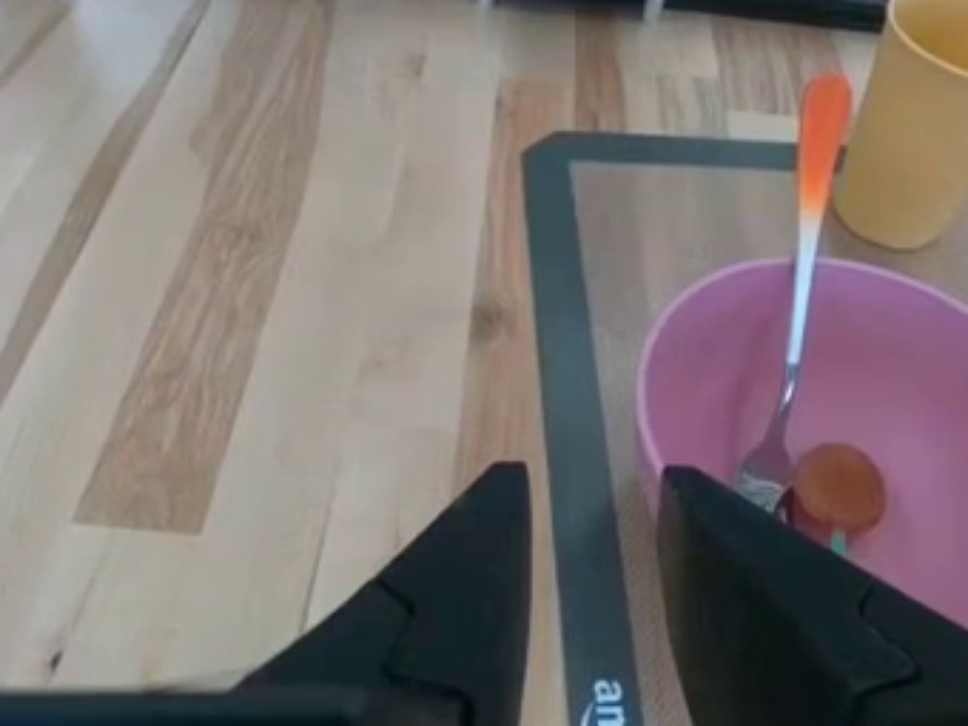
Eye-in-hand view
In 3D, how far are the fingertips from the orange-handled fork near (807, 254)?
~0.256 m
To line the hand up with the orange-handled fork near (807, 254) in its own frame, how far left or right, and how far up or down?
right by 0.098 m and down by 0.032 m
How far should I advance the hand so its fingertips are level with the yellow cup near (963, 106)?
~0.305 m
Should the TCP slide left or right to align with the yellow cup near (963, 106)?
right
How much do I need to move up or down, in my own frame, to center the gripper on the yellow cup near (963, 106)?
up by 0.014 m
